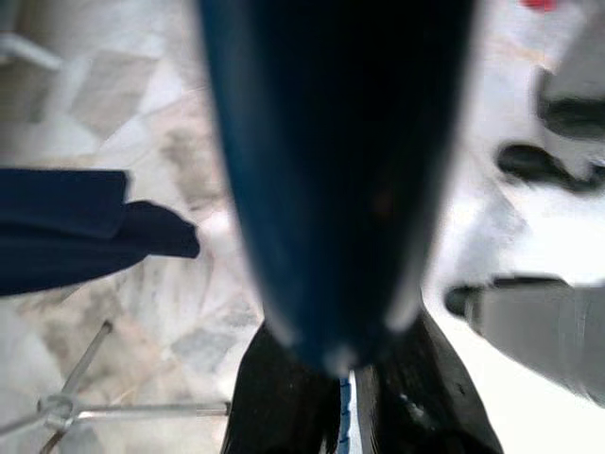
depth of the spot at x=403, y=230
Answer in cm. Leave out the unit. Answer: 8.2
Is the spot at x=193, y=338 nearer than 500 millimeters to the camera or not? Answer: no
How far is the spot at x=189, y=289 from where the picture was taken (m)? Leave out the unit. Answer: 0.982
